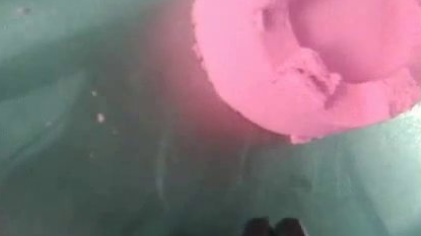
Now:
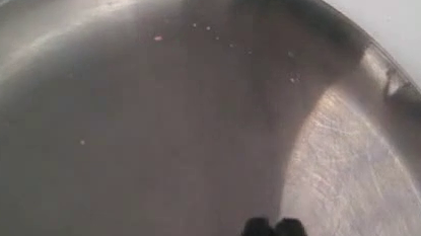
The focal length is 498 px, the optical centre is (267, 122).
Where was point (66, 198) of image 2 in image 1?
out of view
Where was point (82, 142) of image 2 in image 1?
out of view
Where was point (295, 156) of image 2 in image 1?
out of view
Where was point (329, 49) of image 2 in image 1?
out of view
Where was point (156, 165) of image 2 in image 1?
out of view
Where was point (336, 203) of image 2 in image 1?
out of view
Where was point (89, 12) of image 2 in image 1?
out of view
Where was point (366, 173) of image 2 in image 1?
out of view
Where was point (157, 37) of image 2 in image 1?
out of view
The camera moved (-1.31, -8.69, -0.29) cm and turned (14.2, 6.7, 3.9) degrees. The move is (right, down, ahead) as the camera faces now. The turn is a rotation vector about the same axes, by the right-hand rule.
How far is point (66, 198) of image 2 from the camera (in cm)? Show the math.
In image 1: out of view, so can't triangulate
Depth by eye ≈ 14.2 cm
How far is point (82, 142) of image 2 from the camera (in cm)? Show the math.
In image 1: out of view, so can't triangulate
Depth by eye ≈ 15.0 cm
